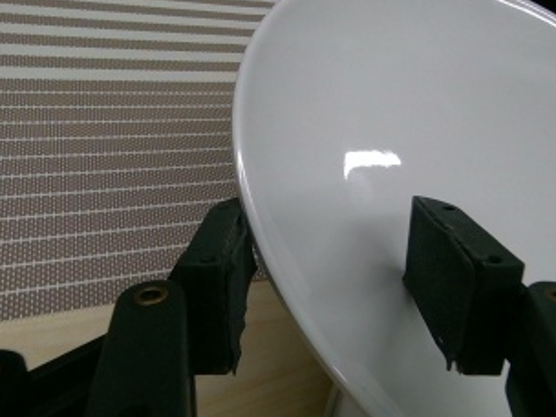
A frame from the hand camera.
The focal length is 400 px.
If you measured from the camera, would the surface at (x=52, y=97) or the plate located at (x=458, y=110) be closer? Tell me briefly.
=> That's the plate located at (x=458, y=110).
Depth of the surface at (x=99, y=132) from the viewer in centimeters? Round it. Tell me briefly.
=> Estimated at 23cm.
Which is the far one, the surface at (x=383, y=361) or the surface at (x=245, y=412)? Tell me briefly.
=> The surface at (x=245, y=412) is further.
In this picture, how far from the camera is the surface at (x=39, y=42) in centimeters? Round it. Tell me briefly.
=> It's about 27cm away.
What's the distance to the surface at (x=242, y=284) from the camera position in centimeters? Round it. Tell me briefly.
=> Depth: 9cm.
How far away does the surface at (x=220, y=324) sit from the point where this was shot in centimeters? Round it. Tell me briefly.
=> About 7cm from the camera.
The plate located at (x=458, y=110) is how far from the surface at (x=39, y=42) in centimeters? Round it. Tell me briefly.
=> I'd say 26cm.
